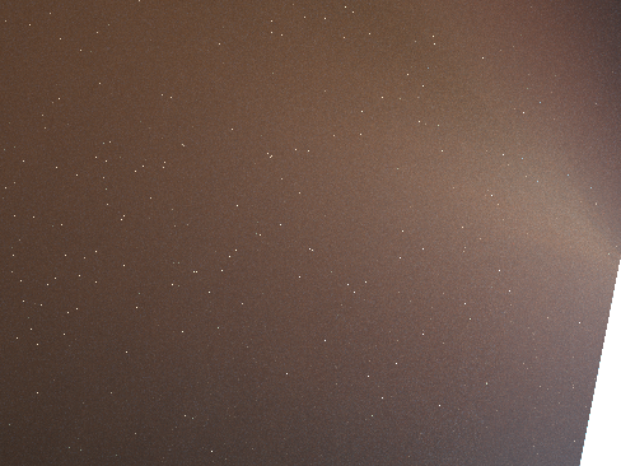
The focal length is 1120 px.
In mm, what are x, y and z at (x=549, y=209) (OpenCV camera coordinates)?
(778, -78, 3628)

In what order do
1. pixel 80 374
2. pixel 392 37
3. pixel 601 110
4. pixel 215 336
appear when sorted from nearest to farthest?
1. pixel 80 374
2. pixel 215 336
3. pixel 392 37
4. pixel 601 110

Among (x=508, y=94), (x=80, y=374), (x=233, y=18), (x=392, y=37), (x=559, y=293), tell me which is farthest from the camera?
(x=559, y=293)

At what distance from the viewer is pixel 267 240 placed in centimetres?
197

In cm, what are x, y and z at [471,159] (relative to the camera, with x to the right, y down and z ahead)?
(41, -19, 286)

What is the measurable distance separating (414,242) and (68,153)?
1.29m

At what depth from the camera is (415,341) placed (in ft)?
8.91

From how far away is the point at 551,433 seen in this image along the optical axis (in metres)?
4.17

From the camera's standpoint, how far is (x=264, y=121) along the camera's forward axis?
6.17 ft

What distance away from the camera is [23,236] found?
4.59 feet

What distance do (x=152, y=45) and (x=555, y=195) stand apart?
2.35 meters

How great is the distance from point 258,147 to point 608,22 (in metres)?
1.65

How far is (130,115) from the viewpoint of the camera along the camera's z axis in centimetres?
155

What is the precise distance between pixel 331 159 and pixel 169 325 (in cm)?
55

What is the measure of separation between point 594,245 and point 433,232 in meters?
1.82

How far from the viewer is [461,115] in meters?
2.74

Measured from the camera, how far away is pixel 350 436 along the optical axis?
2454 millimetres

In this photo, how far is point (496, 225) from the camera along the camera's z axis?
3.15 meters

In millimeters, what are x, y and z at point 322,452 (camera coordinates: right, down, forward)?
(25, 450, 2336)

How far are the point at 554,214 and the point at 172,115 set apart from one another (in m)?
2.30

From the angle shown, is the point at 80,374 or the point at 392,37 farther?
the point at 392,37

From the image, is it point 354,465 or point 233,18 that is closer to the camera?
point 233,18
